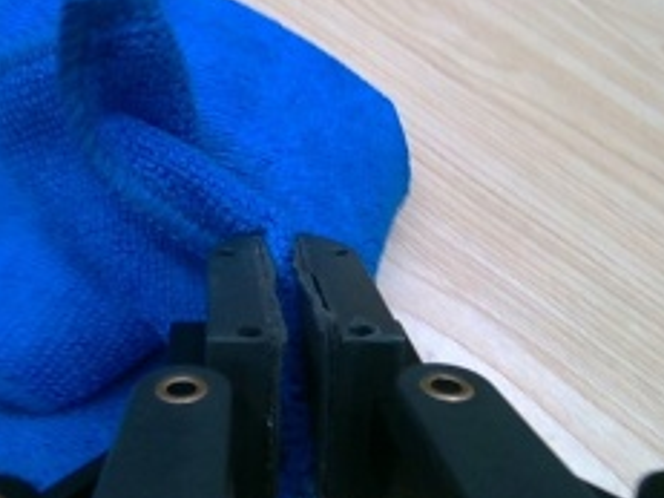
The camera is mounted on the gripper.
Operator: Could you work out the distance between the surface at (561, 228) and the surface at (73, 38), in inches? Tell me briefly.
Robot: The segment joining the surface at (561, 228) and the surface at (73, 38) has a length of 6.1in.
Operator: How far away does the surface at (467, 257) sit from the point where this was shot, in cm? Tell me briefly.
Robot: From where the picture was taken, the surface at (467, 257) is about 18.8cm away.
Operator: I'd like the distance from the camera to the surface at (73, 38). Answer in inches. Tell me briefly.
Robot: The surface at (73, 38) is at a depth of 3.9in.
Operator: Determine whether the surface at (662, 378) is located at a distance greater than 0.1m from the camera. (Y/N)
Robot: Y
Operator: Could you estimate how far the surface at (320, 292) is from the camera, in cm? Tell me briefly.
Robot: The range from the camera to the surface at (320, 292) is 9.0cm.
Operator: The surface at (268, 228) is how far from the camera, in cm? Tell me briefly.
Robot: In this image, the depth of the surface at (268, 228) is roughly 11.5cm.
